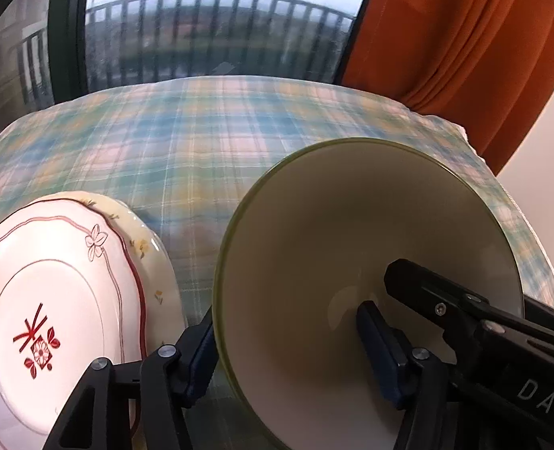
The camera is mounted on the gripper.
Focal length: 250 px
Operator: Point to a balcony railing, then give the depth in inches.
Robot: [218, 39], 18.4 inches
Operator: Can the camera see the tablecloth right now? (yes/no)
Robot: Yes
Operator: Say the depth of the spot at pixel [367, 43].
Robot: 16.0 inches
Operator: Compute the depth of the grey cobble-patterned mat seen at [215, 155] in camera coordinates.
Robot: I'd need a view that shows the grey cobble-patterned mat, and this one doesn't.
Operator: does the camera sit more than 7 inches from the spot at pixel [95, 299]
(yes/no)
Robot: No
